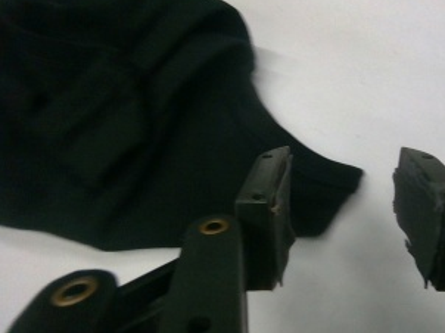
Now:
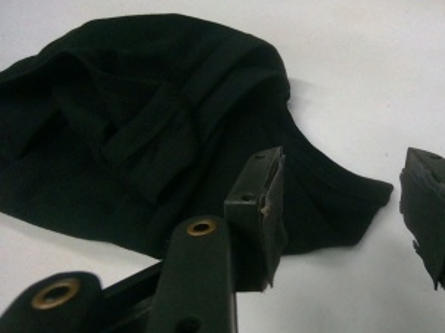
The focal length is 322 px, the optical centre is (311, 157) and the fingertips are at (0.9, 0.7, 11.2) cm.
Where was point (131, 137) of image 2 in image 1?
[67, 110]
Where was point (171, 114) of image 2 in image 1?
[117, 84]
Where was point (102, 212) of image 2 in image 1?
[34, 198]
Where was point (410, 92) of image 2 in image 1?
[386, 68]
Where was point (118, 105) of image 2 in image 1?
[49, 72]
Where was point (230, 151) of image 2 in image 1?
[186, 127]
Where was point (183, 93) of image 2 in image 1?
[131, 60]
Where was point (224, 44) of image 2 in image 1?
[180, 4]
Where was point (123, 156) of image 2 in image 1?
[57, 132]
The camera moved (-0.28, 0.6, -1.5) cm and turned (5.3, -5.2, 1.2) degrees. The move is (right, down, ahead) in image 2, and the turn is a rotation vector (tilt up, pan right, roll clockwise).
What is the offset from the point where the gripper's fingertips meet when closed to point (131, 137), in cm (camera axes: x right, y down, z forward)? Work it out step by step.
Same point in image 1: (67, 110)
Lens distortion: small
Corrected for the turn = (67, 110) rotated by (-5.3, 5.2, -1.2) degrees = (111, 146)
Parallax in x = 111 - 131 = -20 px
Pixels from centre = 111 - 311 = -200 px
Depth = (focal length * move right - pixels from centre * move ahead) / parallax = (322 * (-0.28) - (-200) * (-1.5)) / (-20) = (-90.16 - 300) / (-20) = -390.16 / (-20) = 19.5 cm
Right of the camera = (x - centre x) * depth / focal length = (131 - 311) * 19.5 / 322 = -10.9 cm
Down from the camera = (y - centre y) * depth / focal length = (137 - 157) * 19.5 / 322 = -1.2 cm
From the fingertips = (right, down, depth) - fingertips = (-10.9, -1.2, 19.5) - (0.9, 0.7, 11.2) = (-11.8, -1.9, 8.3) cm
Is that point where the fingertips would close? no
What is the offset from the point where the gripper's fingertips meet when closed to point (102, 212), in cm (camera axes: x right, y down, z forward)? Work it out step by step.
Same point in image 1: (34, 198)
Lens distortion: small
Corrected for the turn = (34, 198) rotated by (-5.3, 5.2, -1.2) degrees = (79, 230)
Parallax in x = 79 - 102 = -23 px
Pixels from centre = 79 - 311 = -232 px
Depth = (focal length * move right - pixels from centre * move ahead) / parallax = (322 * (-0.28) - (-232) * (-1.5)) / (-23) = (-90.16 - 348) / (-23) = -438.16 / (-23) = 19.1 cm
Right of the camera ≈ -12.6 cm
Down from the camera ≈ 3.3 cm
From the fingertips = (right, down, depth) - fingertips = (-12.6, 3.3, 19.1) - (0.9, 0.7, 11.2) = (-13.5, 2.6, 7.9) cm
Is that point where the fingertips would close? no
